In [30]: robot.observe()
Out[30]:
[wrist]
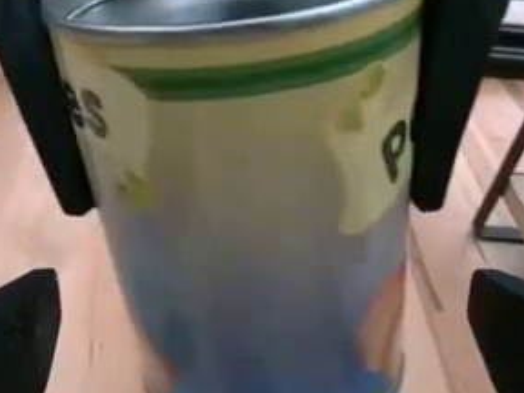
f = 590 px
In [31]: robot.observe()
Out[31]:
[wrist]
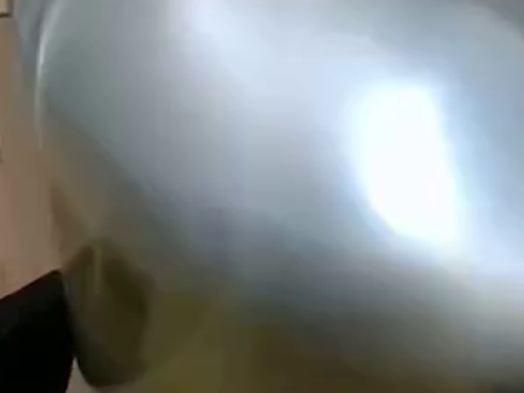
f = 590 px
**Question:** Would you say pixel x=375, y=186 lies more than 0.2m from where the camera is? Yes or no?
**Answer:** no

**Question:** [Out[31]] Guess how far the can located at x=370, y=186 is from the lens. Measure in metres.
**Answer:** 0.082

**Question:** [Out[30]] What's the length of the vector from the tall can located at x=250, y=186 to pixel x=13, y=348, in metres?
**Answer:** 0.042

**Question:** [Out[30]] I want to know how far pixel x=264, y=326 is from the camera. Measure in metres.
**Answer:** 0.102

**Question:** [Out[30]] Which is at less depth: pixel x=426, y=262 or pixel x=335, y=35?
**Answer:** pixel x=335, y=35

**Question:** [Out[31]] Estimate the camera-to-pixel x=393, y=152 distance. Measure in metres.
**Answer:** 0.084

